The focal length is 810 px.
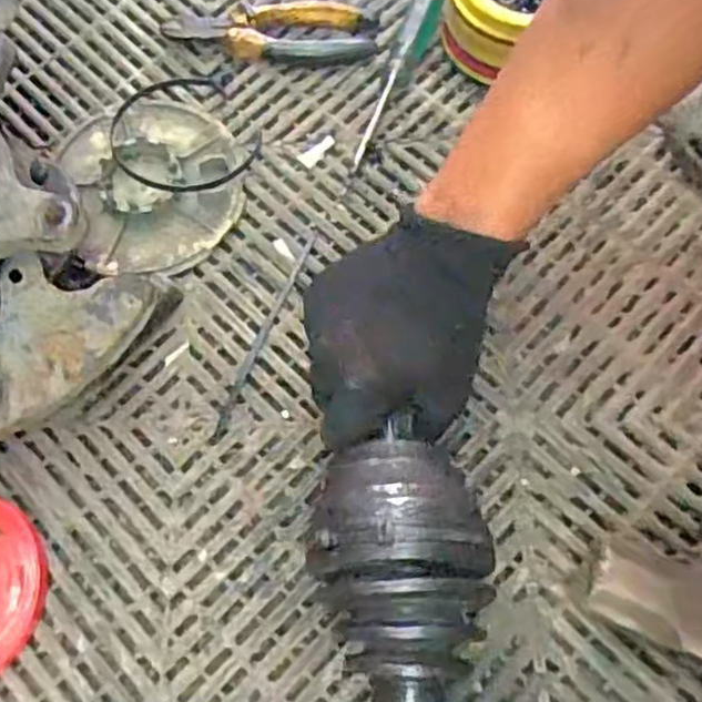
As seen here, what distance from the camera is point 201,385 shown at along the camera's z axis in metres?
0.503

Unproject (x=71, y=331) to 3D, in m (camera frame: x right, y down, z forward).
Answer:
(-0.145, -0.010, 0.410)

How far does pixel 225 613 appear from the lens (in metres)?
0.461

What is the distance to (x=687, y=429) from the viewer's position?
1.647 feet

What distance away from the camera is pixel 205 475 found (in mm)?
485

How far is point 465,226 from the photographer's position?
0.399 m

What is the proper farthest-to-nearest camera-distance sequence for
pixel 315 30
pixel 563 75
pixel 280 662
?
1. pixel 315 30
2. pixel 280 662
3. pixel 563 75

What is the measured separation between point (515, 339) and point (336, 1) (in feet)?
0.930

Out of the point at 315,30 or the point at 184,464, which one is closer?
the point at 184,464

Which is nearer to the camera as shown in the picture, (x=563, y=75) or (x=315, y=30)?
(x=563, y=75)

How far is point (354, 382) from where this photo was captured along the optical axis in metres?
0.407

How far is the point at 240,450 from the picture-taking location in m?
0.490

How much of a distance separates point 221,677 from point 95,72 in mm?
418

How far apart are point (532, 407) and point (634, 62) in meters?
0.219

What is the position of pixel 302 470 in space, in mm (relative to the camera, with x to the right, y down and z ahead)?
(-30, 70, 489)

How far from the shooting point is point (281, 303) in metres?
0.522

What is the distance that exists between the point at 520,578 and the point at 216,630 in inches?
6.68

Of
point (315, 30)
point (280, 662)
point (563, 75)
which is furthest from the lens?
point (315, 30)

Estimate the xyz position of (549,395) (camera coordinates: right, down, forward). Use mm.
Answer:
(118, 25, 510)

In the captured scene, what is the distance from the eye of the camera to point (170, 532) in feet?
1.553

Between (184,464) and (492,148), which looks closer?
(492,148)

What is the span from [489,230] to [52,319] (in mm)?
228

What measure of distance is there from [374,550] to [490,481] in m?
0.140
